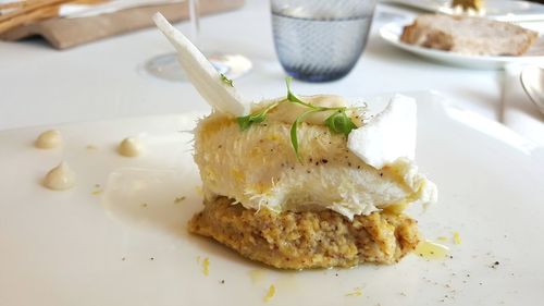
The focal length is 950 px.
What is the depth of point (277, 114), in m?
0.330
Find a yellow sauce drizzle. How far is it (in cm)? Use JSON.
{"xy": [432, 251], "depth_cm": 32.9}
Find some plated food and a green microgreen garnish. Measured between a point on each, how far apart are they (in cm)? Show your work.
Plated food: at (311, 183), depth ≈ 32.1 cm
Green microgreen garnish: at (331, 121), depth ≈ 32.3 cm
Offset in the image plane ≈ 2.2 cm
Depth offset = 32.3 - 32.1 = 0.2 cm
Total distance = √(offset in the image plane² + depth offset²) = √(2.2² + 0.2²) = 2.2 cm
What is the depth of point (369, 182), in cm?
31.8
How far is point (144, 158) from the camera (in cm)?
38.5
